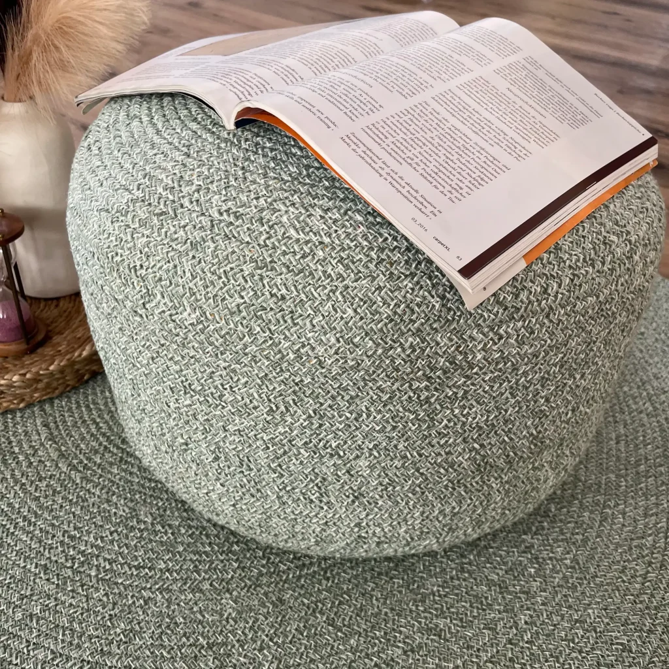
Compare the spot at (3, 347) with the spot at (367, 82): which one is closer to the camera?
The spot at (367, 82).
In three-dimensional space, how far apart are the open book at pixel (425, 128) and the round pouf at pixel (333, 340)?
Around 19.2 centimetres.
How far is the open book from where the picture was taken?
Around 83.6 centimetres.
